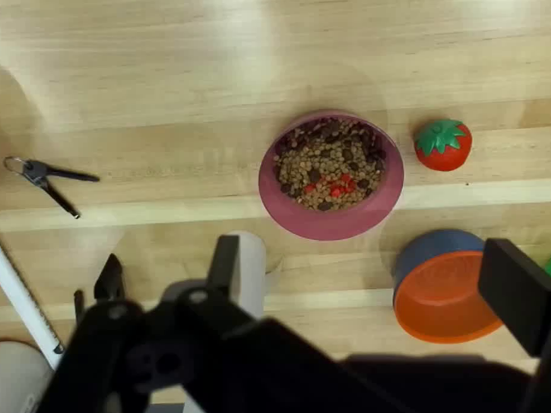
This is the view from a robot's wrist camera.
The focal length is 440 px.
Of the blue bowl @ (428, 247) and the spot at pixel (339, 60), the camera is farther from the blue bowl @ (428, 247).
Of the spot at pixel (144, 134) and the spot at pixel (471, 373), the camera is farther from the spot at pixel (144, 134).
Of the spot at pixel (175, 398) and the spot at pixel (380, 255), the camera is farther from the spot at pixel (175, 398).
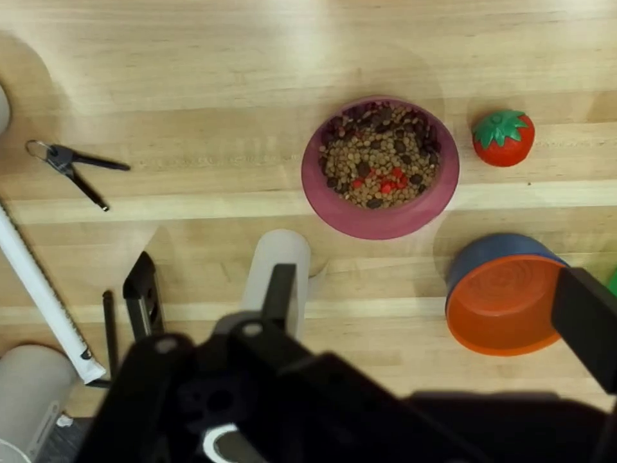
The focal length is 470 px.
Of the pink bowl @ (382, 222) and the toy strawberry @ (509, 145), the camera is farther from the pink bowl.
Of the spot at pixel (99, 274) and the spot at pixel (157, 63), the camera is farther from the spot at pixel (99, 274).
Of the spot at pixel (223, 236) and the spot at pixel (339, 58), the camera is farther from the spot at pixel (223, 236).
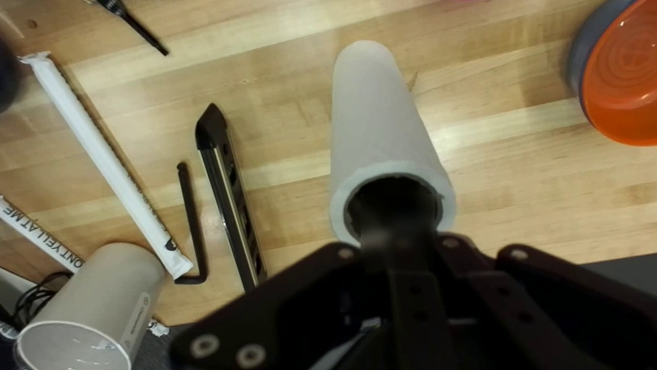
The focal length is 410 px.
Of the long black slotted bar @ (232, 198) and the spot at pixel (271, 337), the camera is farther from the long black slotted bar @ (232, 198).
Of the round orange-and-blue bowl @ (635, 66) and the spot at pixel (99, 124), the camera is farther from the spot at pixel (99, 124).
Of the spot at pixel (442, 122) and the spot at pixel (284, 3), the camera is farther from the spot at pixel (442, 122).
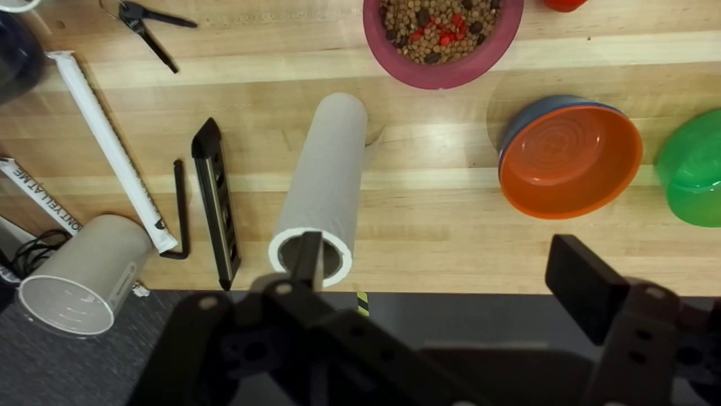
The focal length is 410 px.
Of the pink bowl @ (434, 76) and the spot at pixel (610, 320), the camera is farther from the pink bowl @ (434, 76).
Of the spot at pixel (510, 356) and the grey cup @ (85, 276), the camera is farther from the grey cup @ (85, 276).
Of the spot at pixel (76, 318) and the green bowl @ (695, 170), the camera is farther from the spot at pixel (76, 318).
